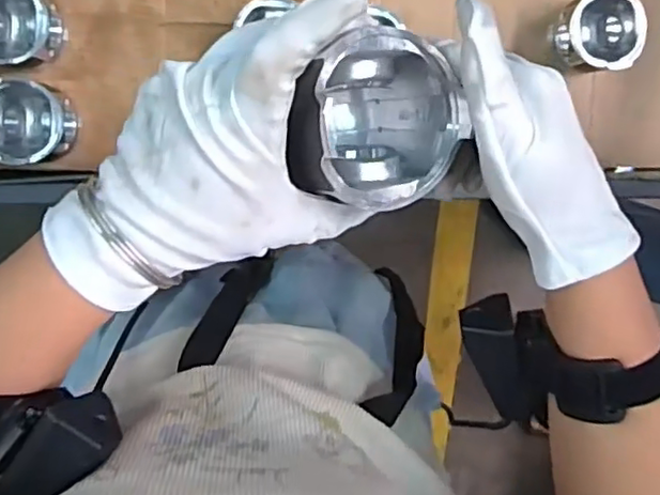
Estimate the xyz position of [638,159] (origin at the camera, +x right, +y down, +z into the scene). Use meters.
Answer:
(0.377, -0.108, 0.801)

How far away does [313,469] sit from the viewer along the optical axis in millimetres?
329

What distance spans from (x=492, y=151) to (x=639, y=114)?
1.961 ft

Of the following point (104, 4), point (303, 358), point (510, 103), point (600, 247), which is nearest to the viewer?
point (510, 103)

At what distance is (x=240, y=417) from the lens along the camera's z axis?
380mm

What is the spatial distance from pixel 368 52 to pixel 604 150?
60.2cm

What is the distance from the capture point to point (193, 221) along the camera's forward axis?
28.9 centimetres

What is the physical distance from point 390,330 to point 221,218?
31.4 cm

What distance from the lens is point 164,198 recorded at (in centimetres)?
28.5

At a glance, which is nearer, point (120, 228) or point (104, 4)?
point (120, 228)

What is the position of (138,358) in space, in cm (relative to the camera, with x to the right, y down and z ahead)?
(-13.0, 7.5, 46.8)

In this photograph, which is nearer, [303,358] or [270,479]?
[270,479]

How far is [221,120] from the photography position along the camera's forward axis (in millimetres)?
267

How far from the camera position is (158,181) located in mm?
284

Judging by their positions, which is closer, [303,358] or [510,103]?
[510,103]

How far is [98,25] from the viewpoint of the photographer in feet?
2.34

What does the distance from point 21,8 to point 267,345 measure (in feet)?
1.52

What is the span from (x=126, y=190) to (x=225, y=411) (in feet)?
0.51

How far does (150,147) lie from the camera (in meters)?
0.29

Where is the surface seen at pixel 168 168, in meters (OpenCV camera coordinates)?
(-0.068, -0.034, 0.283)

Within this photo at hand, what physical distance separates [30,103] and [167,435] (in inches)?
19.60

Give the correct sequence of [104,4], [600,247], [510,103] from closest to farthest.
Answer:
[510,103]
[600,247]
[104,4]

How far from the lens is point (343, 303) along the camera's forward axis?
0.60m
